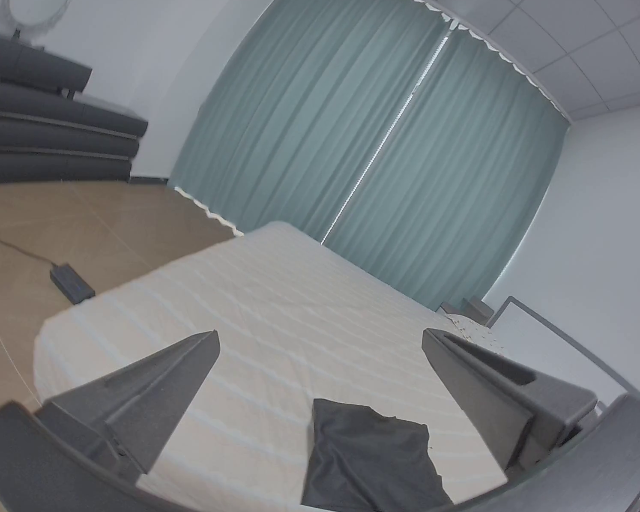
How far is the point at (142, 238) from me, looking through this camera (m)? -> The point at (142, 238) sits about 1.117 meters away.
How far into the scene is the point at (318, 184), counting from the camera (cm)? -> Around 177.0 centimeters.
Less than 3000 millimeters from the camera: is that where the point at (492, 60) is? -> Yes.
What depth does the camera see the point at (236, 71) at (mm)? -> Estimated at 1539 millimeters.
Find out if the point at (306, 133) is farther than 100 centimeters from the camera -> Yes.
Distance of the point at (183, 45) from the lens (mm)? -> It's about 1086 millimeters away.
